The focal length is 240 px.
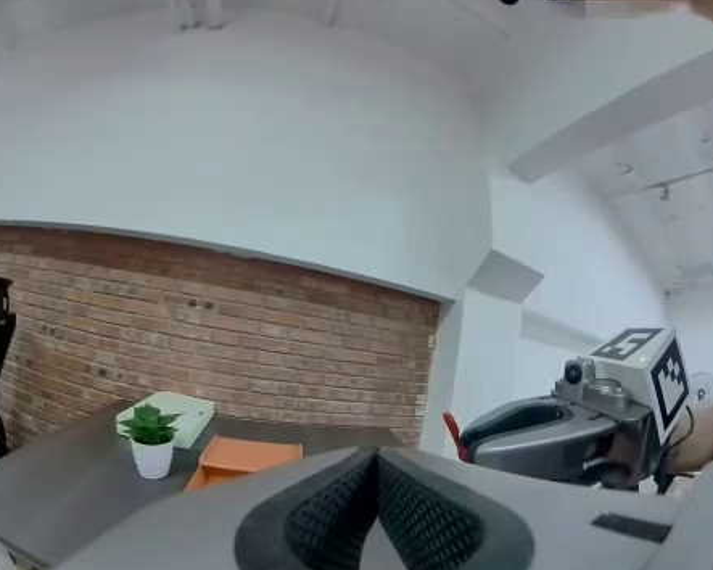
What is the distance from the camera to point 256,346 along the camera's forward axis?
0.969 m

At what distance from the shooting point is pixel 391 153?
1171 millimetres

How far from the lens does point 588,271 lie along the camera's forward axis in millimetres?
1592

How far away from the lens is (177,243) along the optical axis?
37.61 inches

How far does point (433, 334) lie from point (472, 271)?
1.257ft

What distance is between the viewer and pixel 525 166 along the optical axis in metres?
1.099

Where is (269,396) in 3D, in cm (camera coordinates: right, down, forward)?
(-37.8, 46.3, 93.8)

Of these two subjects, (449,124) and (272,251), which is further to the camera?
(449,124)

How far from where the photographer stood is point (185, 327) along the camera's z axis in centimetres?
90.3

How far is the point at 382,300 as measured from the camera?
46.10 inches

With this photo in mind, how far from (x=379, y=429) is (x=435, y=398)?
12.62 inches

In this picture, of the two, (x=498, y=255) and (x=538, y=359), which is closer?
(x=498, y=255)

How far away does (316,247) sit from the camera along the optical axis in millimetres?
983

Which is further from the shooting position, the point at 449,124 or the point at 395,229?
the point at 449,124

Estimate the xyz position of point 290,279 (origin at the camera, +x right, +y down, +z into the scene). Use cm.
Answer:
(-28.9, -2.8, 106.8)

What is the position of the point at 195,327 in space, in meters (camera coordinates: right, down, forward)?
(-0.671, 0.155, 0.914)

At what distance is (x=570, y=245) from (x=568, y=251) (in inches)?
3.18

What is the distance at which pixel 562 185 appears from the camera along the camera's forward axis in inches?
66.75

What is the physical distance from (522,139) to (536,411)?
143.8 centimetres

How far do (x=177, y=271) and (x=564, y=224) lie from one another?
8.216 feet

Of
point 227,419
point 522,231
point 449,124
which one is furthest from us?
point 449,124

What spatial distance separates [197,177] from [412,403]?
1.413 m

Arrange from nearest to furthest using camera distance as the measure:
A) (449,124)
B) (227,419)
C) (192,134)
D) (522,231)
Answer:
(227,419)
(192,134)
(522,231)
(449,124)
